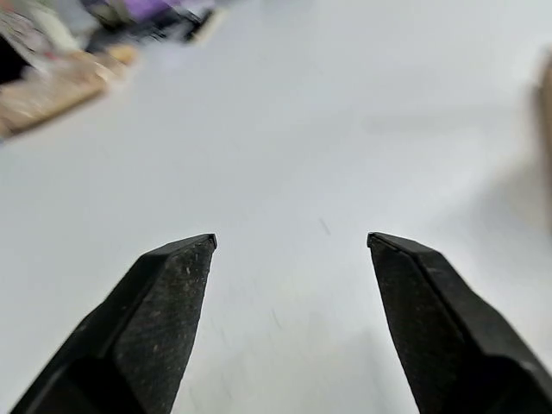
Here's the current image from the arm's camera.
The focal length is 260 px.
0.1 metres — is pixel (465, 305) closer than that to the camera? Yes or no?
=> yes
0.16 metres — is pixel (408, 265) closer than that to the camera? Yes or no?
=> yes
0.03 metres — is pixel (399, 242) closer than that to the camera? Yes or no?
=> no
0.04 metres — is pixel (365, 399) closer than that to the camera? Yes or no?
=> no
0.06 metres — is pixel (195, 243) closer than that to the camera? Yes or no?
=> no
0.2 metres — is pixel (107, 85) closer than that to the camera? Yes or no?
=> no
